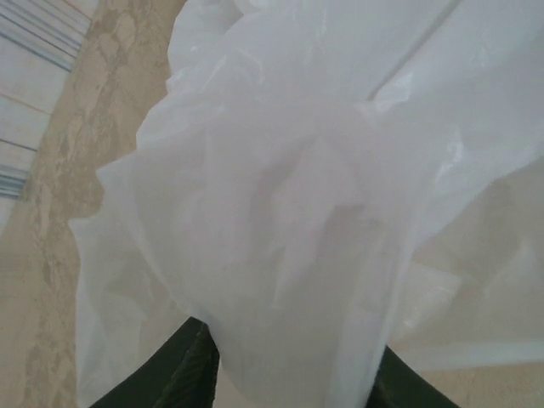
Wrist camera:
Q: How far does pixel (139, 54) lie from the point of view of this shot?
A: 0.278 m.
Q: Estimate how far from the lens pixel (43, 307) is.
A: 0.275 m.
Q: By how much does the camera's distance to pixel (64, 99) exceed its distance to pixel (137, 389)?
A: 0.258 m.
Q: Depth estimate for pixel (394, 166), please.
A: 0.166 m.
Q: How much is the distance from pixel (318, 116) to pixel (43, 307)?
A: 0.271 m.
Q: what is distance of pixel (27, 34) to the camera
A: 0.289 m.
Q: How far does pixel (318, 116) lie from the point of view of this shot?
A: 0.188 m.
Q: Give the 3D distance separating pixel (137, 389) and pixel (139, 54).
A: 0.281 m.
